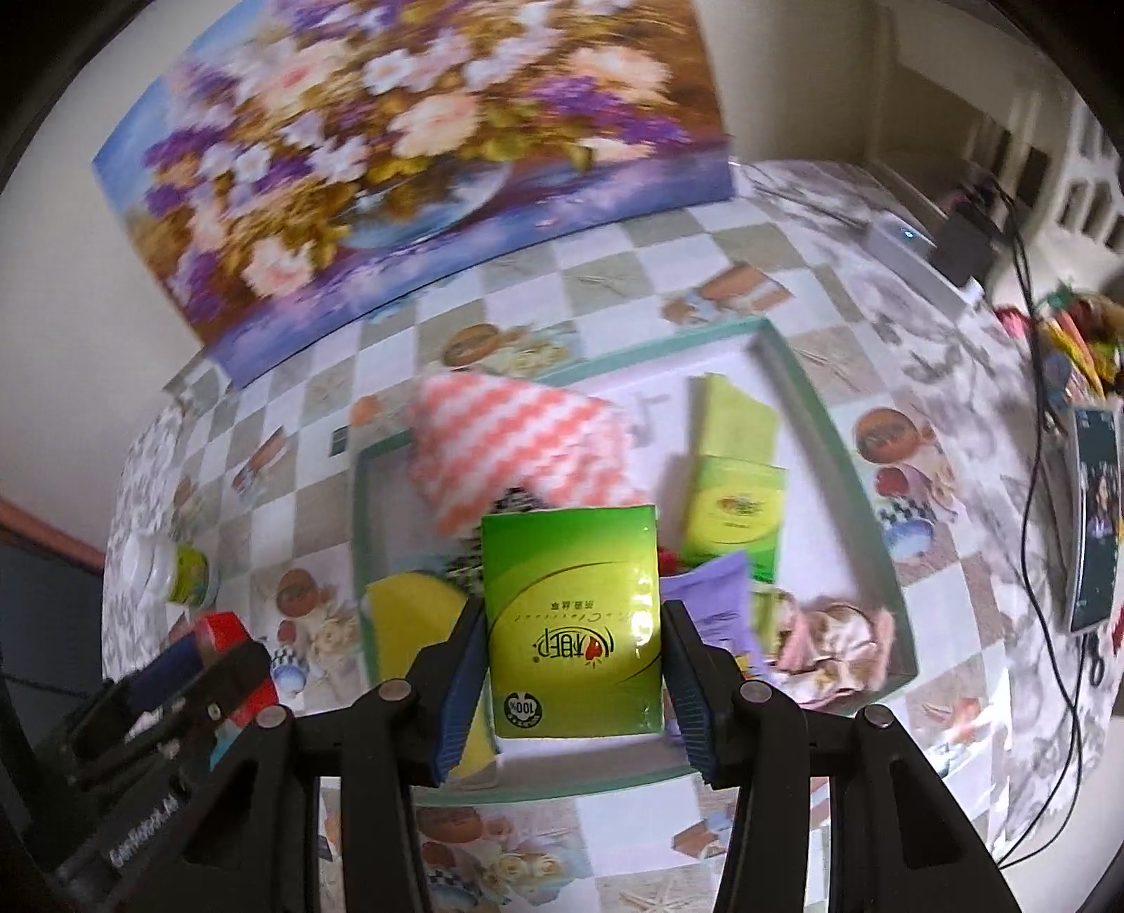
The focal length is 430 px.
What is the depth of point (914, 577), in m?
0.192
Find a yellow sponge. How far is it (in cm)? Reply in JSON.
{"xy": [412, 609], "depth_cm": 18.1}
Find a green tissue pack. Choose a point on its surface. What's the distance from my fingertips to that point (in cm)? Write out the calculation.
Where the fingertips would meet: at (573, 613), depth ≈ 12.9 cm
Green tissue pack: at (571, 581), depth ≈ 10.8 cm
Ahead = object depth - fingertip depth = 10.8 - 12.9 = -2.1 cm
Right of the fingertips ≈ -0.1 cm
Down from the fingertips ≈ -1.4 cm
Total distance = √(ahead² + right² + down²) = √((-2.1)² + (-0.1)² + (-1.4)²) = 2.5 cm
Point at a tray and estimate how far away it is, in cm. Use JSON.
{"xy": [833, 553], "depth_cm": 20.8}
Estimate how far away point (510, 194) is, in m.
0.306
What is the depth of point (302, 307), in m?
0.349
